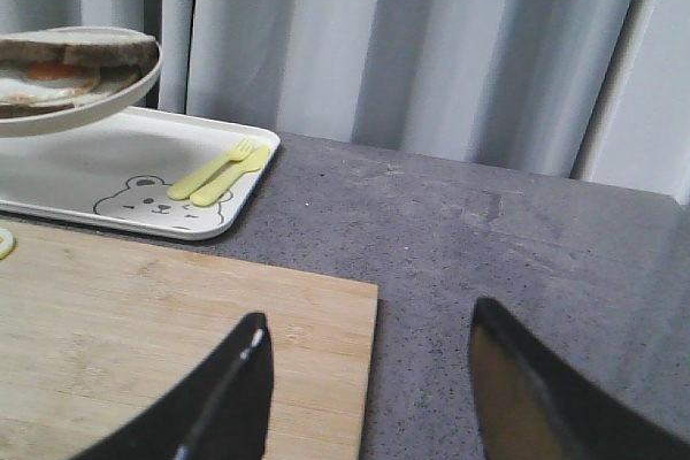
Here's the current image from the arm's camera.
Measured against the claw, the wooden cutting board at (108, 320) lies left.
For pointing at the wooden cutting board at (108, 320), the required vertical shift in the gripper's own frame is down.
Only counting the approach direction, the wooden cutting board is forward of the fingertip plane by 218 millimeters.
